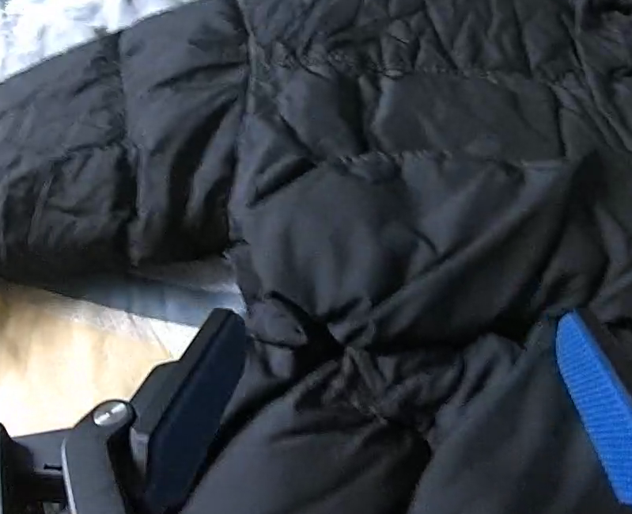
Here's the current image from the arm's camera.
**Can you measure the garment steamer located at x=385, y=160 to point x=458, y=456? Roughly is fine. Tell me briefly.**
I can't find the garment steamer in this picture.

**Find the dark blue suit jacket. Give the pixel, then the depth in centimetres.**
I can't tell, because I don't see any dark blue suit jacket.

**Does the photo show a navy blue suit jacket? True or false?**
false

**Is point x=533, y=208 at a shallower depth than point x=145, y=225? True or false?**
true

